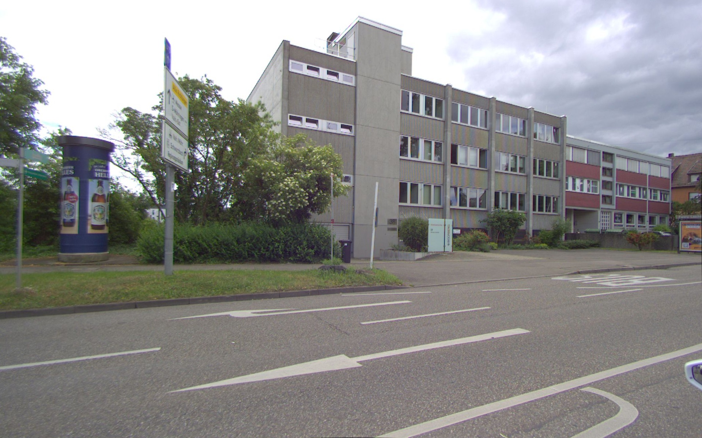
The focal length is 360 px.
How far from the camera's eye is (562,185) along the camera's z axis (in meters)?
34.6

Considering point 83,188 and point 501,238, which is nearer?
point 83,188

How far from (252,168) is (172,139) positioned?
7304 millimetres

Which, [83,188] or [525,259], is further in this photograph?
[525,259]

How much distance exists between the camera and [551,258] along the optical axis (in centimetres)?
1645

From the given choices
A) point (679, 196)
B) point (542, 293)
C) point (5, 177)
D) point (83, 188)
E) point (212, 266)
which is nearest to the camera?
point (542, 293)

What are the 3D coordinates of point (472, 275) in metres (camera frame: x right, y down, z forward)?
(3.94, 1.73, 11.98)

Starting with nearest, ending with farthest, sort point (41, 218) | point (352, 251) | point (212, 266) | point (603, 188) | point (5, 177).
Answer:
point (212, 266) < point (5, 177) < point (41, 218) < point (352, 251) < point (603, 188)

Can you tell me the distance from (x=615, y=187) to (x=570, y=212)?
7.31 m

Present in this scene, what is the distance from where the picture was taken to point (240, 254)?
44.5 feet

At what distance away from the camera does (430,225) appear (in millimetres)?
19973

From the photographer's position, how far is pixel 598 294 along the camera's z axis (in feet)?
27.6

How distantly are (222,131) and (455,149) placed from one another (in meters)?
19.7

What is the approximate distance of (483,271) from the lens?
12899mm

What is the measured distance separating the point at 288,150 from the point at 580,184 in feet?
116

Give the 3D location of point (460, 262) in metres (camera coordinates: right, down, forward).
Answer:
(4.26, 1.57, 14.36)

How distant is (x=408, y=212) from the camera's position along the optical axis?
86.5ft

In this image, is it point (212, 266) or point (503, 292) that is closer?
point (503, 292)

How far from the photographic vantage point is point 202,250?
43.3 ft

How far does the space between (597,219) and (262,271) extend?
140 ft

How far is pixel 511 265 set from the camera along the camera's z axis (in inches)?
559

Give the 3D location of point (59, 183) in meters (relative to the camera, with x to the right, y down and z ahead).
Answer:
(-10.06, -1.27, 12.30)

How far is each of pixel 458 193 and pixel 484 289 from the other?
976 inches
